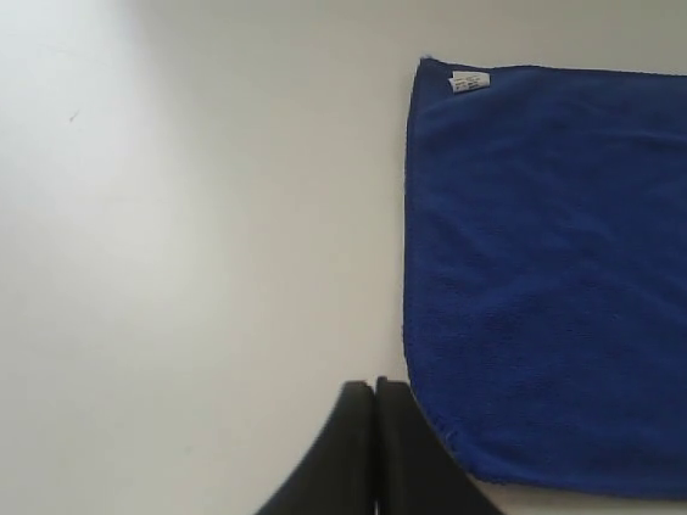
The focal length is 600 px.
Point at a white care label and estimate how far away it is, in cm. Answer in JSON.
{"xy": [463, 79], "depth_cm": 44.4}
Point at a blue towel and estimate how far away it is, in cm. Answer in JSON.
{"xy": [580, 311], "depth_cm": 33.7}
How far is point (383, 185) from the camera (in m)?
0.401
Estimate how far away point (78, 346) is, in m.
0.333
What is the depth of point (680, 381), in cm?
31.3
